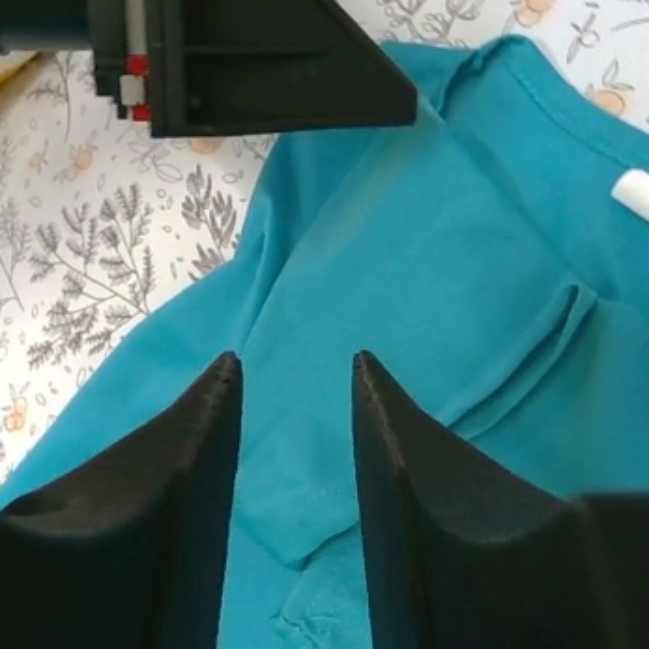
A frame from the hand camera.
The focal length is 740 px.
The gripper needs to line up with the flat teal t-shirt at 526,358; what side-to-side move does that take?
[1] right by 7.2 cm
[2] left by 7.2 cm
1
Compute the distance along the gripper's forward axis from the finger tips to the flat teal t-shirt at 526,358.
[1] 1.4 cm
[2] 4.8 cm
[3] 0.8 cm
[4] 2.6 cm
2
